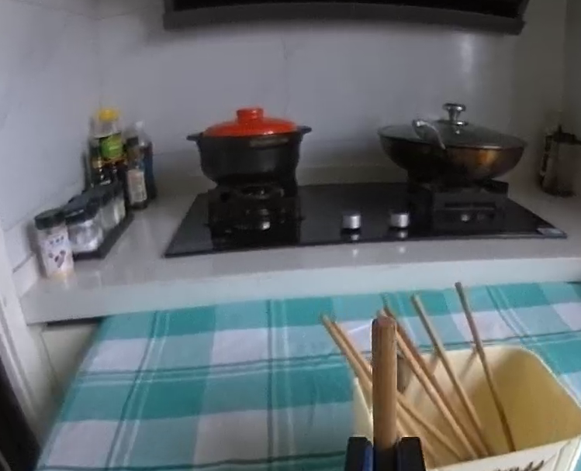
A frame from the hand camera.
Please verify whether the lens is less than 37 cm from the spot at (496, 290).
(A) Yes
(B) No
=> B
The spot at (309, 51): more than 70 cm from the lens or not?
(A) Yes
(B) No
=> A
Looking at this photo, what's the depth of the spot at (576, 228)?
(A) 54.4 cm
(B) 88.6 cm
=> B
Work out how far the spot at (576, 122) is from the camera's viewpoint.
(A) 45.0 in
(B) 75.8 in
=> A
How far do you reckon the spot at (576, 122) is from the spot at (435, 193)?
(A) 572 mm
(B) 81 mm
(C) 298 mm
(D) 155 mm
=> A
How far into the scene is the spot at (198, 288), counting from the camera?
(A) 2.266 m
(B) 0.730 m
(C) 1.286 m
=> B
